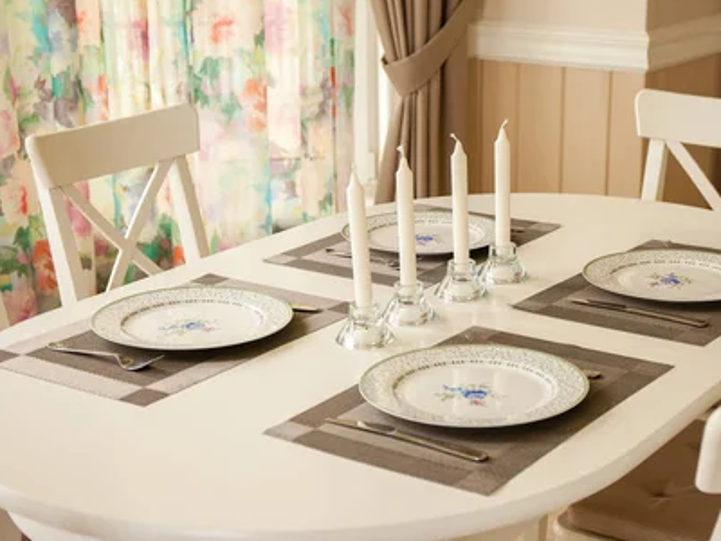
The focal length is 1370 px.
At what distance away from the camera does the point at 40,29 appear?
330cm

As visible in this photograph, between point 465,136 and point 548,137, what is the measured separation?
26 centimetres

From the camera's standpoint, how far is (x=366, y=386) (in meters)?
1.67

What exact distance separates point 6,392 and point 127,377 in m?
0.15

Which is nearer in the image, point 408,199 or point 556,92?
point 408,199

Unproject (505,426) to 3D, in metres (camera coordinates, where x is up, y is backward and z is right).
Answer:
(-0.18, -1.54, 0.16)

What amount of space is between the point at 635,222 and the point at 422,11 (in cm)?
132

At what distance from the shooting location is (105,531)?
4.55 ft

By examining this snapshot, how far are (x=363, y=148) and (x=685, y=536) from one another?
229 centimetres

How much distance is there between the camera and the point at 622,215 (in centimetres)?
247

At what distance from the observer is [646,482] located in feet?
6.73

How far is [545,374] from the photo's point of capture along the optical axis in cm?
170

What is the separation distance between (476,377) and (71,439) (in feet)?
1.64

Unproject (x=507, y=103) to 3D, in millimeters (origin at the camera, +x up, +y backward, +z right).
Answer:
(453, -3724, 399)

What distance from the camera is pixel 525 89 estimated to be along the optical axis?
367cm

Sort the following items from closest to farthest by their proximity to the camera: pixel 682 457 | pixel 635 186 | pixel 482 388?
pixel 482 388 → pixel 682 457 → pixel 635 186

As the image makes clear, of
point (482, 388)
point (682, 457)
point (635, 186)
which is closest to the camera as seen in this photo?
point (482, 388)

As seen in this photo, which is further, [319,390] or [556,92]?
[556,92]

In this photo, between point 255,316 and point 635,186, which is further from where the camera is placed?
point 635,186

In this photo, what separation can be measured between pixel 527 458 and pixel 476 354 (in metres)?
0.30

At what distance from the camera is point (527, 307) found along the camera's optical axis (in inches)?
77.9

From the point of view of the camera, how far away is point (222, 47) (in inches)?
141

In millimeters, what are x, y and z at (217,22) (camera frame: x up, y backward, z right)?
(637, -3563, -368)
